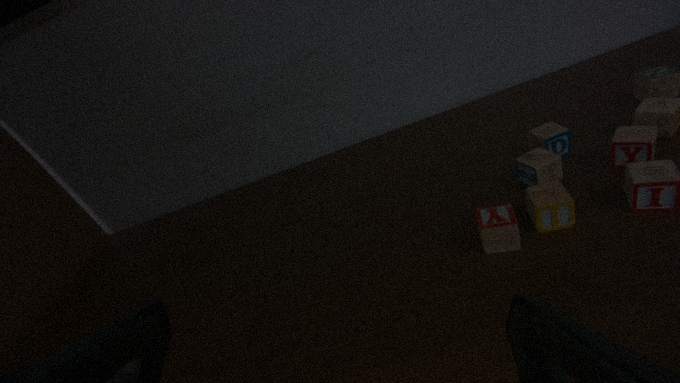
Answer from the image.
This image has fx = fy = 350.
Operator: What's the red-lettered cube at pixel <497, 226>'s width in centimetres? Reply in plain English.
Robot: 3.1cm or so.
